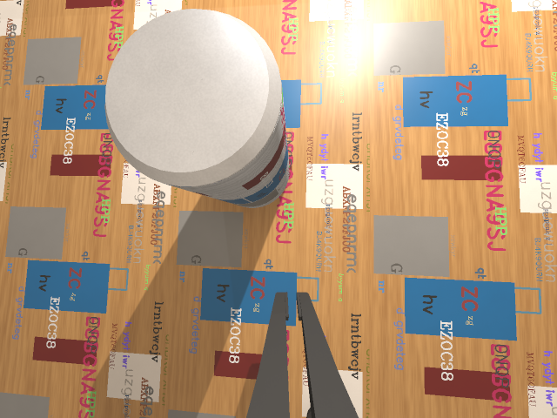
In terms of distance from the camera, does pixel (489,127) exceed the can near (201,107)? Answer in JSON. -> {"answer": true}
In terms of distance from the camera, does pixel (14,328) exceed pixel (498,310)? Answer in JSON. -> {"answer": true}
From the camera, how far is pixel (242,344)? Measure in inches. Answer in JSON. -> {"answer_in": 7.2}
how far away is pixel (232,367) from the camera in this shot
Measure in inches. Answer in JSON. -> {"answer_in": 7.2}
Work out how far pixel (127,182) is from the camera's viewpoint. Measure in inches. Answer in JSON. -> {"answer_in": 7.9}
